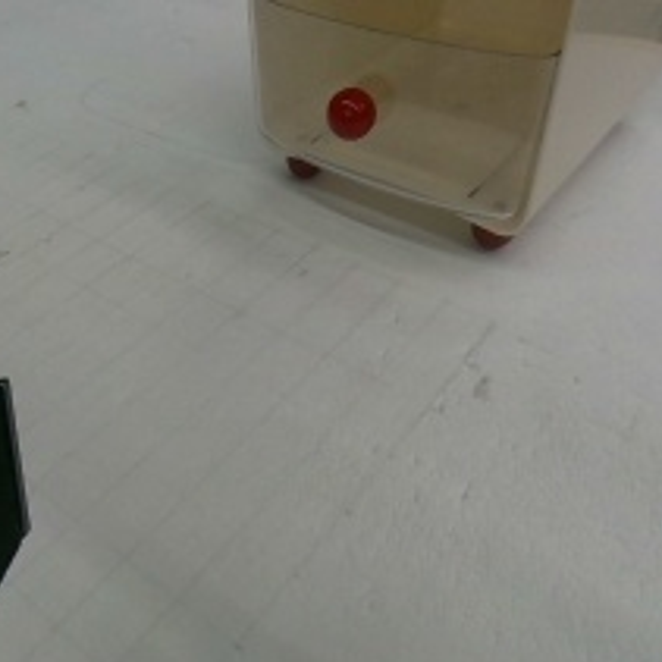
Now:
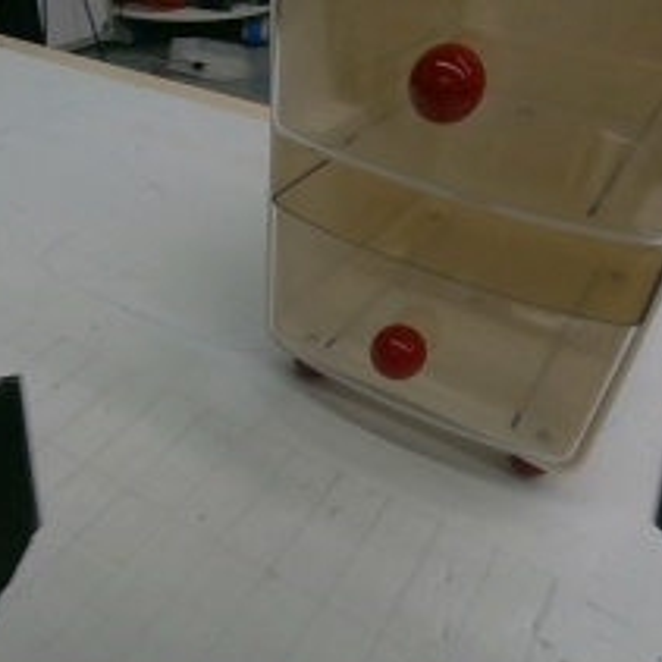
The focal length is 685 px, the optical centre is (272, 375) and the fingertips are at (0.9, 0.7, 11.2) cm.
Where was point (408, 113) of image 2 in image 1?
out of view
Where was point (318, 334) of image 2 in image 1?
[307, 134]
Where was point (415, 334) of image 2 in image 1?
[366, 95]
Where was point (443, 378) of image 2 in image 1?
[410, 160]
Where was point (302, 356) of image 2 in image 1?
[292, 151]
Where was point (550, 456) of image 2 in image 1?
[496, 214]
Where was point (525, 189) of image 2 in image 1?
out of view
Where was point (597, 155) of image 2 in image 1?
out of view
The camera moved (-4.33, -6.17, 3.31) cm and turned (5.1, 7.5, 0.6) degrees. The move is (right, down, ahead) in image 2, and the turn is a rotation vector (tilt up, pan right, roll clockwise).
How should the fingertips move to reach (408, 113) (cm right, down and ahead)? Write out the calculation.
In image 1: out of view, so can't triangulate
Depth ≈ 18.6 cm
Right of the camera = (x − centre x) × depth / focal length = (408 − 272) × 18.6 / 685 = 3.7 cm
Down from the camera = (y − centre y) × depth / focal length = (113 − 375) × 18.6 / 685 = -7.1 cm
From the fingertips = (right, down, depth) − fingertips = (3.7, -7.1, 18.6) − (0.9, 0.7, 11.2) = (2.8, -7.8, 7.4) cm
Between the fingers? no
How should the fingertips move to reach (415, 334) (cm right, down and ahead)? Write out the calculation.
In image 1: (366, 95)
Lens distortion: small
With the camera's turn undone = (366, 95) rotated by (-5.1, -7.5, -0.6) degrees = (272, 166)
Parallax in y = 166 − 334 = -168 px
Pixels from centre = 166 − 375 = -209 px
Depth = (focal length × move down − pixels from centre × move ahead) / parallax = (685 × (-6.17) − (-209) × 3.31) / (-168) = (-4226.45 − (-691.79)) / (-168) = -3534.66 / (-168) = 21.0 cm
Right of the camera = (x − centre x) × depth / focal length = (415 − 272) × 21.0 / 685 = 4.4 cm
Down from the camera = (y − centre y) × depth / focal length = (334 − 375) × 21.0 / 685 = -1.3 cm
From the fingertips = (right, down, depth) − fingertips = (4.4, -1.3, 21.0) − (0.9, 0.7, 11.2) = (3.5, -2.0, 9.8) cm
Between the fingers? no
